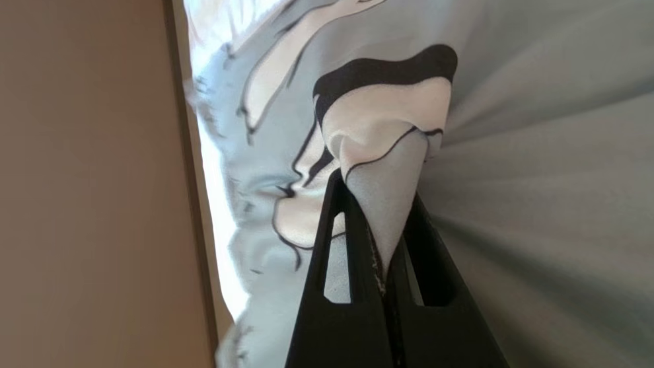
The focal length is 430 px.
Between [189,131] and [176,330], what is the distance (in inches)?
31.70

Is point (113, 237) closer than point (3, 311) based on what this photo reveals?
No

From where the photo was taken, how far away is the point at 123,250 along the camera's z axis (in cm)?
150.3

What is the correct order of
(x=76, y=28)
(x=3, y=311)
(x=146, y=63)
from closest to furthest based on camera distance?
(x=3, y=311) < (x=76, y=28) < (x=146, y=63)

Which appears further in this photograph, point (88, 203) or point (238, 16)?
point (88, 203)

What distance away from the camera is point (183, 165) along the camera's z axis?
178.4 centimetres

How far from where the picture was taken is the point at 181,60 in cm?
188.7

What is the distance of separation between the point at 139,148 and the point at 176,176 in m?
0.180

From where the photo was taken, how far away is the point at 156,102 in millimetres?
1742

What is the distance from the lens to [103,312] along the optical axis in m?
1.405

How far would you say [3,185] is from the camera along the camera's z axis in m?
1.266

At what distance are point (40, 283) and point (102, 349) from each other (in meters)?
0.287

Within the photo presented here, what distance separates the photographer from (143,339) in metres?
1.489

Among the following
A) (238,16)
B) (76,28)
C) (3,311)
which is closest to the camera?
(238,16)

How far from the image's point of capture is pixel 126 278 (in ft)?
4.884

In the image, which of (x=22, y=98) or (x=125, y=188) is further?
(x=125, y=188)

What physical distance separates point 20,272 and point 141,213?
419 millimetres

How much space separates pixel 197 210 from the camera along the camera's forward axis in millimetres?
1792

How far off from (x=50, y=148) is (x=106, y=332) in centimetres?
61.8

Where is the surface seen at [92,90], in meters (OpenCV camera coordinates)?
(-0.832, -0.331, 1.542)

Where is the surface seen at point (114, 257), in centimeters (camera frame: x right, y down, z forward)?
(-72.7, 25.4, 147.6)

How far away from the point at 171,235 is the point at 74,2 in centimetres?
90.3

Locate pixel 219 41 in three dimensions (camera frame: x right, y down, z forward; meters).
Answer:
(-0.207, -0.273, 0.837)
